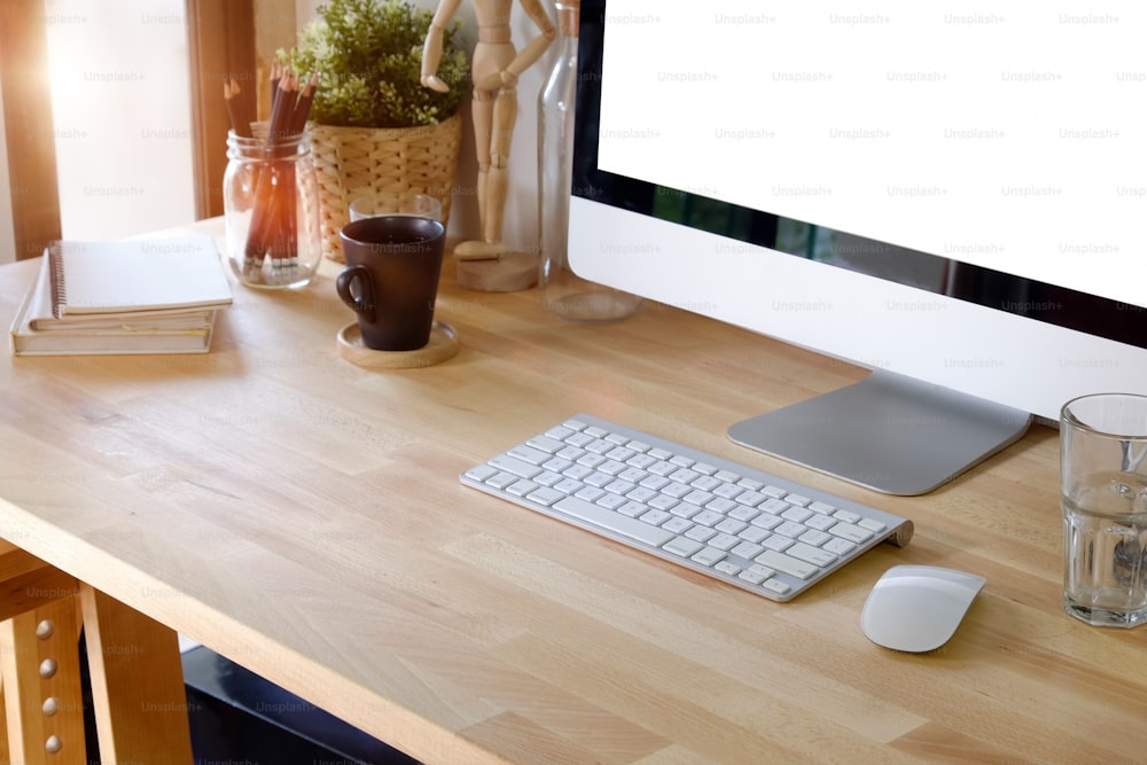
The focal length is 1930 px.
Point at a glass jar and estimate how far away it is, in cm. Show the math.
Location: (272, 210)
Opposite edges: (265, 137), (278, 288)
Size in pixels = √((278 - 265)² + (288 - 137)²) = 152 px
True size ≈ 12.6 cm
Distance = focal length × true size / size in pixels = 1930 × 12.6 / 152 = 160.0 cm
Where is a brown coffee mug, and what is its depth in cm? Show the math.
Location: (392, 279)
Opposite edges: (392, 216), (392, 350)
Size in pixels = 350 - 216 = 134 px
True size ≈ 10.1 cm
Distance = focal length × true size / size in pixels = 1930 × 10.1 / 134 = 145.5 cm
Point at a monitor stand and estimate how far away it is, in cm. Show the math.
Location: (887, 432)
Opposite edges: (728, 435), (1027, 428)
Size in pixels = √((1027 - 728)² + (435 - 428)²) = 299 px
True size ≈ 20.8 cm
Distance = focal length × true size / size in pixels = 1930 × 20.8 / 299 = 134.3 cm
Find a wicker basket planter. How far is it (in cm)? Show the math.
Location: (381, 169)
Opposite edges: (319, 189), (460, 142)
Size in pixels = √((460 - 319)² + (189 - 142)²) = 149 px
True size ≈ 12.7 cm
Distance = focal length × true size / size in pixels = 1930 × 12.7 / 149 = 164.5 cm
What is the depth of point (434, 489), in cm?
126.8
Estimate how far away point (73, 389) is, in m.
1.395
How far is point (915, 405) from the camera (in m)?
1.382
